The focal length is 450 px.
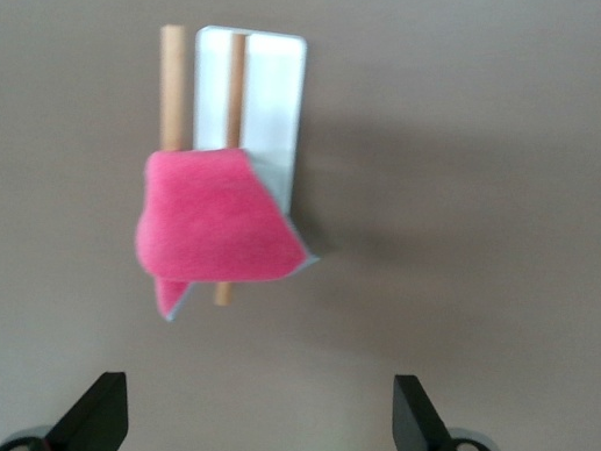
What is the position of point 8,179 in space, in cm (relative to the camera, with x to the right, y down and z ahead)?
(-37.3, -5.9, 56.2)

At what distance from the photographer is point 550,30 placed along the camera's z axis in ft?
1.223

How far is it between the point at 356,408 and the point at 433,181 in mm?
306

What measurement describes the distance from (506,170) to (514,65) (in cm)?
9.4

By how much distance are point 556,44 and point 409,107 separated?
128 millimetres

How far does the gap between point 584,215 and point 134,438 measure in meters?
0.678

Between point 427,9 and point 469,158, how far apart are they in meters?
0.139

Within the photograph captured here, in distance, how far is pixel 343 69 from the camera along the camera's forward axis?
0.421 m

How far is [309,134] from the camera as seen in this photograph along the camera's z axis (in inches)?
17.79

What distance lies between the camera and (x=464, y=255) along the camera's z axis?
0.463m

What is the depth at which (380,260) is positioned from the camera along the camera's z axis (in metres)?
0.486

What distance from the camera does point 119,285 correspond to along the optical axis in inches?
23.00

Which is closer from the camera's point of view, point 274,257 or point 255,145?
point 274,257

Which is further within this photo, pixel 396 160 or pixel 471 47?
pixel 396 160

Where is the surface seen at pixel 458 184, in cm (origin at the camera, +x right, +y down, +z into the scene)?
(15.3, -4.0, 43.7)

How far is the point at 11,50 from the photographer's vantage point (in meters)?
0.493

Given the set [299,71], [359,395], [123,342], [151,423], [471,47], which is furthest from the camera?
[151,423]

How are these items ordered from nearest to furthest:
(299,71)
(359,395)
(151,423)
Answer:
1. (299,71)
2. (359,395)
3. (151,423)

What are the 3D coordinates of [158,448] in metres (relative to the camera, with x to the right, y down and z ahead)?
(-0.217, 0.340, 0.688)

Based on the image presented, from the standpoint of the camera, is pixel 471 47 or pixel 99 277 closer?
pixel 471 47

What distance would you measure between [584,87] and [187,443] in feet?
2.181

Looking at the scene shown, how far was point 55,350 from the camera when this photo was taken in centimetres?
66.1

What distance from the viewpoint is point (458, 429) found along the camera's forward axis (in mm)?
543
